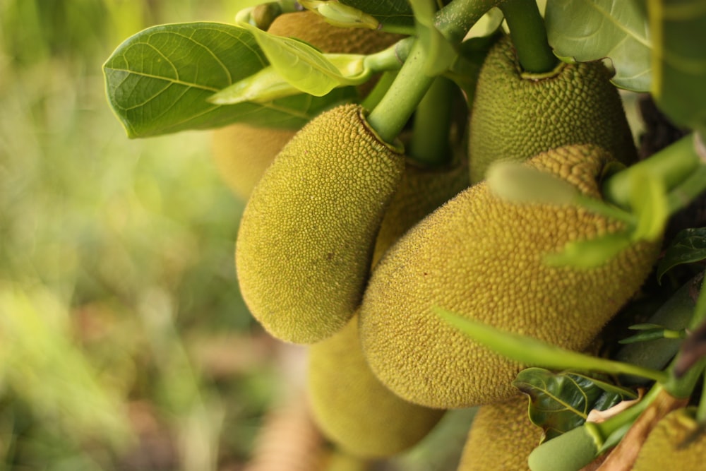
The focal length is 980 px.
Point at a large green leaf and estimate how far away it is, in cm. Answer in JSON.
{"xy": [190, 78], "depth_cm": 60.5}
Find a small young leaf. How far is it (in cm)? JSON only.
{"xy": [541, 349], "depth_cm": 44.5}
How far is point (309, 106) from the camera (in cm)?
64.8
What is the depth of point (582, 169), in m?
0.51
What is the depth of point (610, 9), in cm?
54.0
